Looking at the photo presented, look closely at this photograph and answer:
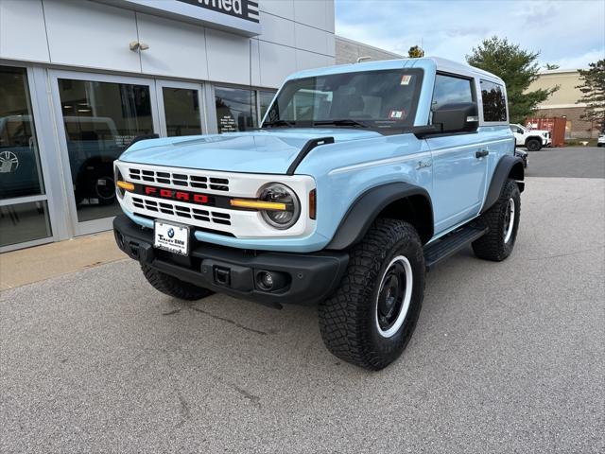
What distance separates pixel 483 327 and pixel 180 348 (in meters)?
2.17

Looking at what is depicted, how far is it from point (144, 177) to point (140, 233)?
0.37m

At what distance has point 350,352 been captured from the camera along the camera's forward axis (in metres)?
2.33

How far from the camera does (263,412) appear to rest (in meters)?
2.21

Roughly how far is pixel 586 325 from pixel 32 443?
3.55 meters

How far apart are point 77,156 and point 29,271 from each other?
1.97 m

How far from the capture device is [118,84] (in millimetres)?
6129

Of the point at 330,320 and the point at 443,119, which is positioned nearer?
the point at 330,320

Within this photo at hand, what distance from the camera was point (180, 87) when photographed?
22.7 feet

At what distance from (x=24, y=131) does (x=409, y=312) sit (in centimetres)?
514

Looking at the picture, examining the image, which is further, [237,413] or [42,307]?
[42,307]

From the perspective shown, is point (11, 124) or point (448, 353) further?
point (11, 124)

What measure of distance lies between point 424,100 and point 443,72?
0.50 m

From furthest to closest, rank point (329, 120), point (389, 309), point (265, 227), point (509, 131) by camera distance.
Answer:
point (509, 131) > point (329, 120) > point (389, 309) > point (265, 227)

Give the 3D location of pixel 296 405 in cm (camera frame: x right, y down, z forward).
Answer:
(-3, 96, 228)

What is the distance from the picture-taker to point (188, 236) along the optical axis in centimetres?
231

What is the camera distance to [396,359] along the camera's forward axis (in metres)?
2.68

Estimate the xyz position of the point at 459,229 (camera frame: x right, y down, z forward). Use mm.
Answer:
(1539, 23, 4148)

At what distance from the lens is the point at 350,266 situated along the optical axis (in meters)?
2.25

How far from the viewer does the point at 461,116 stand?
2709 mm

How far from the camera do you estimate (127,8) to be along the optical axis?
5.96 meters

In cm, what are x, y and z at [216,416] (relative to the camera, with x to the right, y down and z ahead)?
(-44, 98, 218)

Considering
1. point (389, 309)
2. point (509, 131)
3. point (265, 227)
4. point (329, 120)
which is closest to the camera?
point (265, 227)
